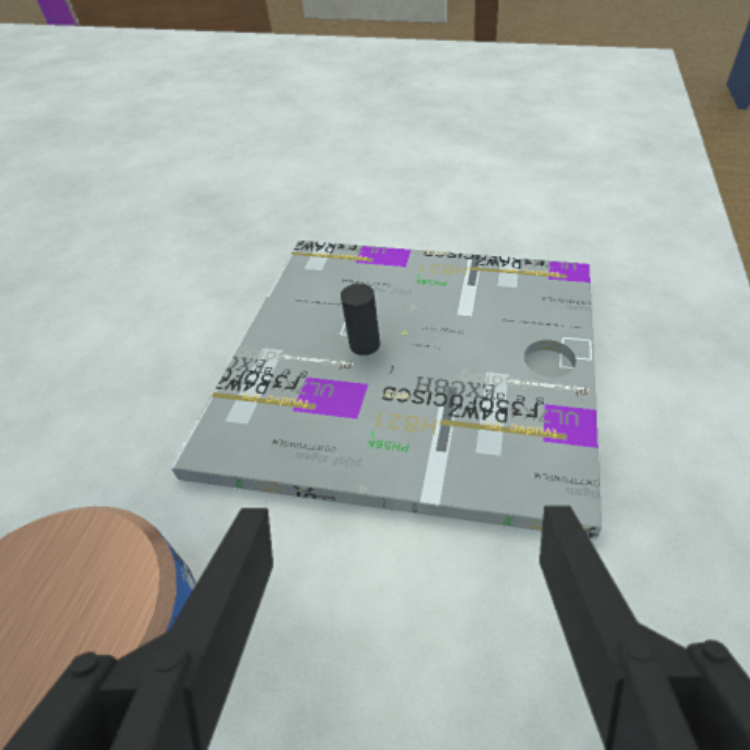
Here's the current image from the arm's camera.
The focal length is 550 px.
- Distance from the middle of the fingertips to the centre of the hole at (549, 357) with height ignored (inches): 5.8
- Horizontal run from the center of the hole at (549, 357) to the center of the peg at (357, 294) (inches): 3.9
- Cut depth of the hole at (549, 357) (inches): 0.3
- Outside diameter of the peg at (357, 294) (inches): 0.7
